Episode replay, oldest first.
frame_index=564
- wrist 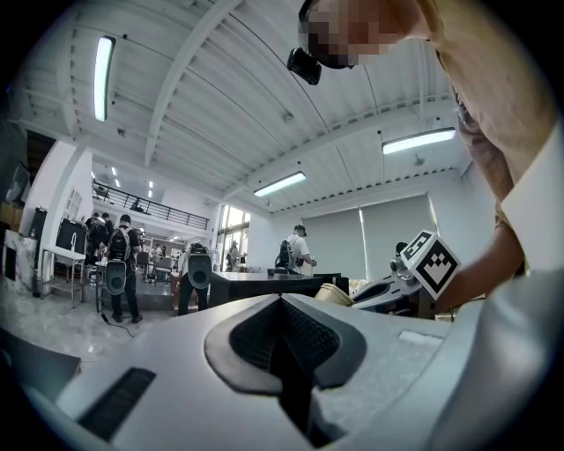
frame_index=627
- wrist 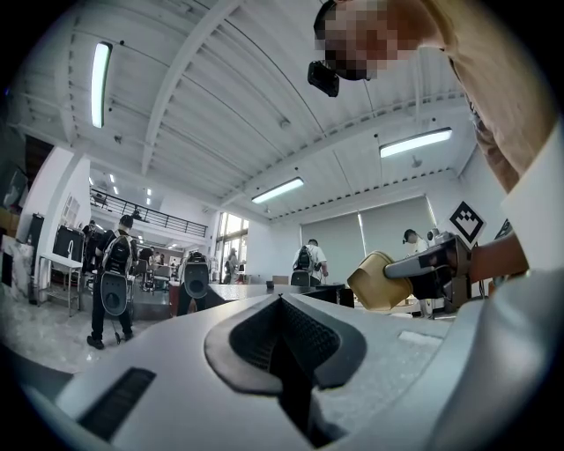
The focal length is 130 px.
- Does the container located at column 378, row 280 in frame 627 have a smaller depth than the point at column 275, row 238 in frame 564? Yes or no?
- Yes
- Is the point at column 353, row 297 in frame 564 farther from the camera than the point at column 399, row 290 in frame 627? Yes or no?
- Yes
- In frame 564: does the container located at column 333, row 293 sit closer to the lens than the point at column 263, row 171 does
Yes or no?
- Yes
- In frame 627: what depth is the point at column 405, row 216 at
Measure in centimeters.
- Approximately 257 cm
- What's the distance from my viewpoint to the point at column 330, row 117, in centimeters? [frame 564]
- Approximately 140 cm
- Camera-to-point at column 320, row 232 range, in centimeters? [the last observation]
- Approximately 375 cm
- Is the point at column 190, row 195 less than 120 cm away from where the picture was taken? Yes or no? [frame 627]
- No
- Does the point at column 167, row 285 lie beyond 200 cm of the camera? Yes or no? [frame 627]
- Yes
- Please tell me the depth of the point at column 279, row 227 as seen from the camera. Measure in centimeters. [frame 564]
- Approximately 434 cm
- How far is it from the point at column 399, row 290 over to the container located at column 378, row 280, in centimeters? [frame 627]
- Approximately 4 cm
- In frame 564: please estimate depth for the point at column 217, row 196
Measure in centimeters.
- Approximately 312 cm
